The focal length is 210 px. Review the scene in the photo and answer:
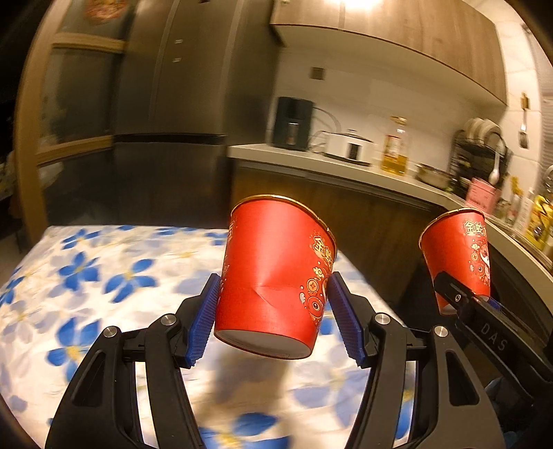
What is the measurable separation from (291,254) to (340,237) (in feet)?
2.83

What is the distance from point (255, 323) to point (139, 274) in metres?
0.30

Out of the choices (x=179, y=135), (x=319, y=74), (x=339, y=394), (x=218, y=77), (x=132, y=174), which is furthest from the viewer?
(x=319, y=74)

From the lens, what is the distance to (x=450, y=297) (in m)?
0.11

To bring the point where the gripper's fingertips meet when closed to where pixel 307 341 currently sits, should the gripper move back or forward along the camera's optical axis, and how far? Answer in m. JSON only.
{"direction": "back", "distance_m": 0.042}

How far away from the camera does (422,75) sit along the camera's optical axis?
872mm

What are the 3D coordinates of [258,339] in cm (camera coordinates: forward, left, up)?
(8.9, 0.8, -5.3)

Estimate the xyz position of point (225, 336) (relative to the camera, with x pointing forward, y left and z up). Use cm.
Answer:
(9.4, 2.5, -5.5)

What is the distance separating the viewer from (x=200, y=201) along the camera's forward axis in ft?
2.84

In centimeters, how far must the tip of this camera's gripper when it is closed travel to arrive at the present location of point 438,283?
13.5

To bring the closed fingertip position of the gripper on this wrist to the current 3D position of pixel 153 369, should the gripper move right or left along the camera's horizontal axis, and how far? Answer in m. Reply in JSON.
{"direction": "left", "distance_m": 0.037}

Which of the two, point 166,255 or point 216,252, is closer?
point 166,255

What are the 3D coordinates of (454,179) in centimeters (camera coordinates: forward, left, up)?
(95.4, -111.2, 29.1)

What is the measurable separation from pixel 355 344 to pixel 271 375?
170 millimetres

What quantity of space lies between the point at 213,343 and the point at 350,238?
0.81 m

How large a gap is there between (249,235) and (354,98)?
1.40 m

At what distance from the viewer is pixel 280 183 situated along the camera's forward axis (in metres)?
0.90

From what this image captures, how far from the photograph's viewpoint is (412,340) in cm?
6.3

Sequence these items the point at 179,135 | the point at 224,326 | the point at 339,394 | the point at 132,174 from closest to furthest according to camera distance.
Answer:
the point at 224,326 < the point at 339,394 < the point at 179,135 < the point at 132,174

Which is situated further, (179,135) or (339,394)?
(179,135)

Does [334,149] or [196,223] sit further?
[334,149]

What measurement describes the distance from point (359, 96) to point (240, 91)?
79.3 centimetres

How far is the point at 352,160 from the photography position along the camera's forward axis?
987 millimetres

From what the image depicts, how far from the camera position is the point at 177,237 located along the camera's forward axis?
0.42m

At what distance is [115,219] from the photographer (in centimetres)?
105.8

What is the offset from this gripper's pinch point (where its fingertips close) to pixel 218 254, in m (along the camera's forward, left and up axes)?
(0.254, 0.103, -0.018)

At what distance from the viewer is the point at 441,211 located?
0.74m
